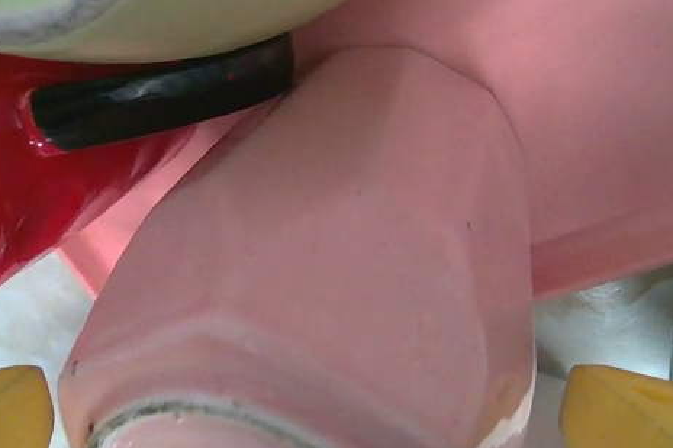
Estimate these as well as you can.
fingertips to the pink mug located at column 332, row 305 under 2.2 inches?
yes

